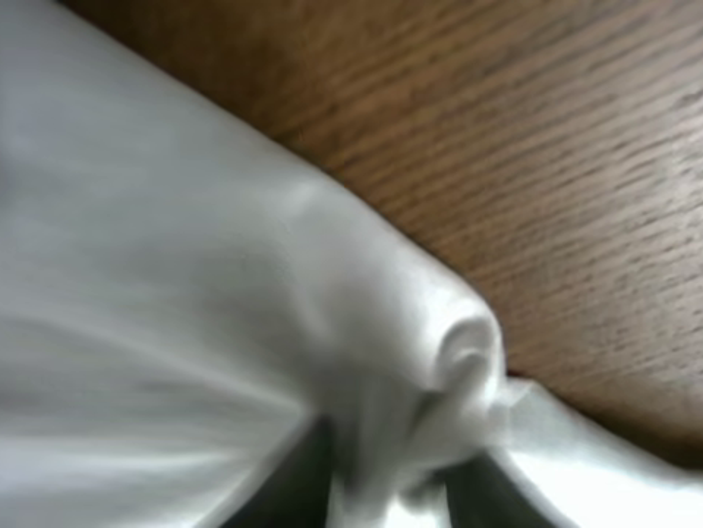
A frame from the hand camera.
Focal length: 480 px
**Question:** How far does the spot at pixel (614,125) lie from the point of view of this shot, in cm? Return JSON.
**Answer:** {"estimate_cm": 6.4}

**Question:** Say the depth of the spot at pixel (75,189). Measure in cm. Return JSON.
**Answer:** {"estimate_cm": 7.2}

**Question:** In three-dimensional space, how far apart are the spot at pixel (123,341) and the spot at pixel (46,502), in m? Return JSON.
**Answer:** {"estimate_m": 0.062}

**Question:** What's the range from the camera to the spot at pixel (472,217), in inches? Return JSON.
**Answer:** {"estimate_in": 2.8}

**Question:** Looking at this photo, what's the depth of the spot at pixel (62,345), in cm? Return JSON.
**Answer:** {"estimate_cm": 8.7}

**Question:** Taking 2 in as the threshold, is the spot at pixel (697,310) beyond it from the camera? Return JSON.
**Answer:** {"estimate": true}

